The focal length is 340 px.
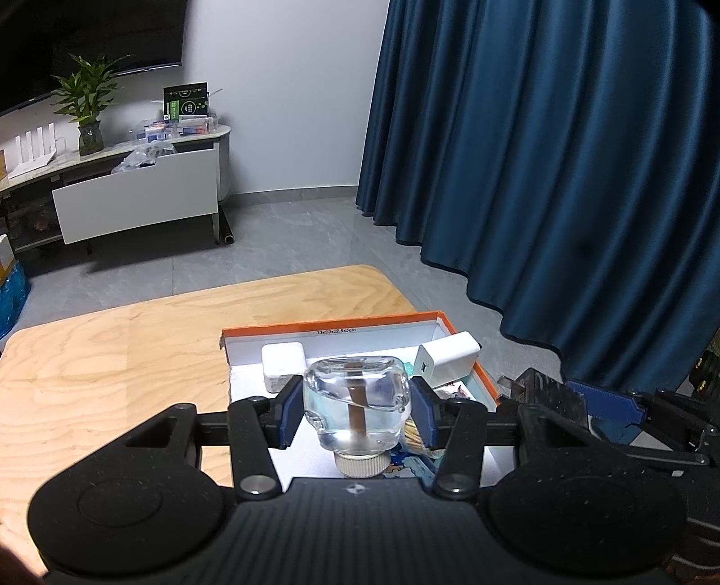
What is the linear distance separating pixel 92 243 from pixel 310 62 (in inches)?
51.32

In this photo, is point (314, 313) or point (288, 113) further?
point (288, 113)

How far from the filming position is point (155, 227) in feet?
4.271

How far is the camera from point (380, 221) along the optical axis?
154.2 cm

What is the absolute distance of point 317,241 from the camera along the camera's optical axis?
1.363 metres

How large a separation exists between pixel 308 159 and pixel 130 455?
1.718 meters

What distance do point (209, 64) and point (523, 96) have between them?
1.247 meters

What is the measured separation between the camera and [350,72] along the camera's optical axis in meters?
1.326

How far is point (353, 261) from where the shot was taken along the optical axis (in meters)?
1.269

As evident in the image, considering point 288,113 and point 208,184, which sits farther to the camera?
point 288,113

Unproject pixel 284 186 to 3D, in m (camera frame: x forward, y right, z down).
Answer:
(1.608, -0.386, -0.636)

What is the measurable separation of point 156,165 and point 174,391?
91.2cm

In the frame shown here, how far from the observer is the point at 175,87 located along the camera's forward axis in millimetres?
973

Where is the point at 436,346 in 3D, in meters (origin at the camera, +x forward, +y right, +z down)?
(0.272, 0.064, 0.030)

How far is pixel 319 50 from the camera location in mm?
1193

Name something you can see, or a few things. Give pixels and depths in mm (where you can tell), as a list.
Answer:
- blue curtain (563, 180): 754 mm
- orange-rimmed cardboard box (329, 325): 313 mm
- wooden table (113, 360): 289 mm
- clear glass bottle (358, 405)

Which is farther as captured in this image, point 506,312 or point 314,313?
point 506,312

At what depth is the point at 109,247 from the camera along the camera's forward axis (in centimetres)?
113.9
